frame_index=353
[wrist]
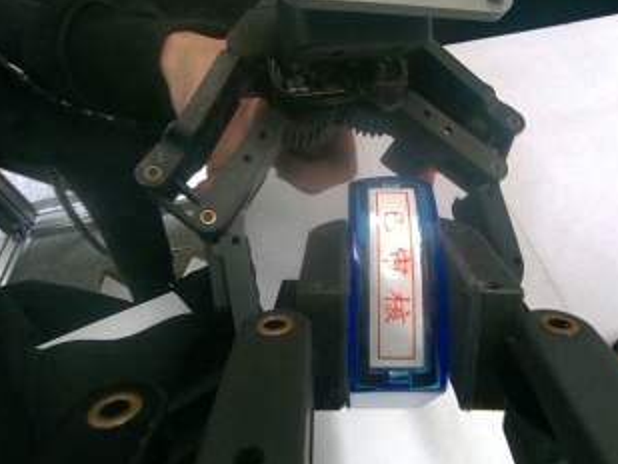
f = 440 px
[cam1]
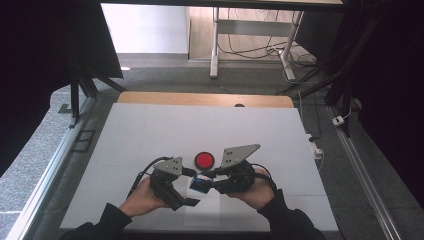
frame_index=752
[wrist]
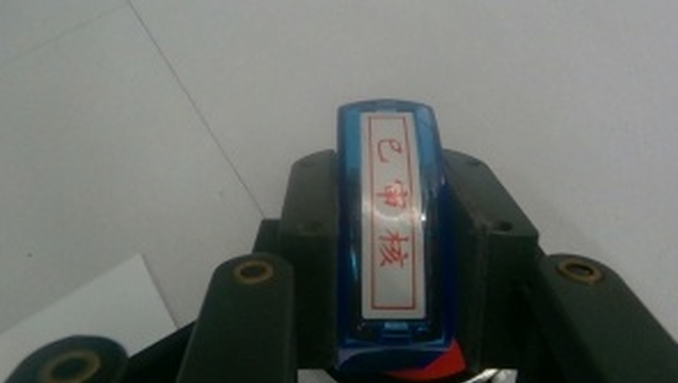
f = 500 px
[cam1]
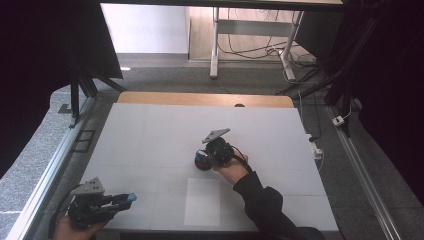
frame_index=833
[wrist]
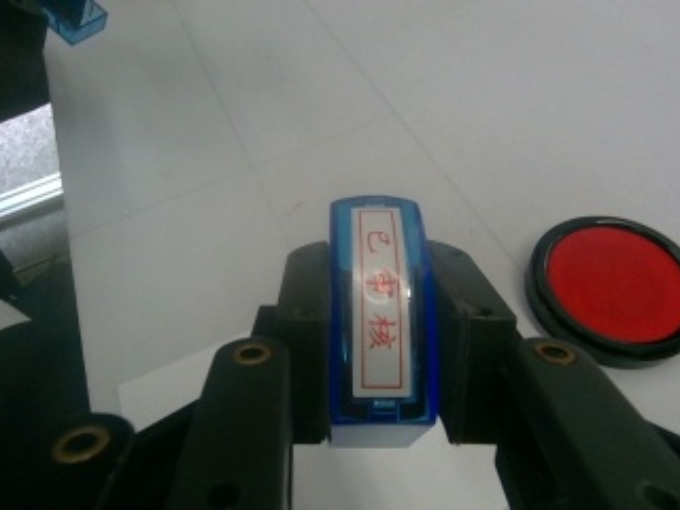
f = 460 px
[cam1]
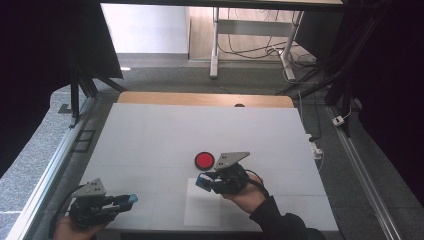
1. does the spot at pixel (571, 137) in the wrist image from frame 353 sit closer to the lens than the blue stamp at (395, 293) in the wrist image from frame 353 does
no
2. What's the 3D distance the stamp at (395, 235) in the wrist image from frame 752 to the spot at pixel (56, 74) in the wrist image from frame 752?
approximately 15.6cm
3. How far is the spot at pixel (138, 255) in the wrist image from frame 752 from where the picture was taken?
approximately 15.5cm
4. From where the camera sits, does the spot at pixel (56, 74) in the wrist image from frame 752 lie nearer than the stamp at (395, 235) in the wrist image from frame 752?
no
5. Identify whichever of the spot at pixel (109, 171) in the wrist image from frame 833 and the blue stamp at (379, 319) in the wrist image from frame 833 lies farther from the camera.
the spot at pixel (109, 171) in the wrist image from frame 833
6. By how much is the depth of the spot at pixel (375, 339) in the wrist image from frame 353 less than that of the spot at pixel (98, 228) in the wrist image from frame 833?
16.4cm
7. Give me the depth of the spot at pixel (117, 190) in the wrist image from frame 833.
approximately 26.4cm
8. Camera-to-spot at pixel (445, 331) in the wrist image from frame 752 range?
approximately 8.7cm
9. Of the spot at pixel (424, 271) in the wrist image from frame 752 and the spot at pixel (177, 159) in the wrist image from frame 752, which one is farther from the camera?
the spot at pixel (177, 159) in the wrist image from frame 752
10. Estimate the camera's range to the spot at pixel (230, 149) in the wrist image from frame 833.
approximately 27.4cm
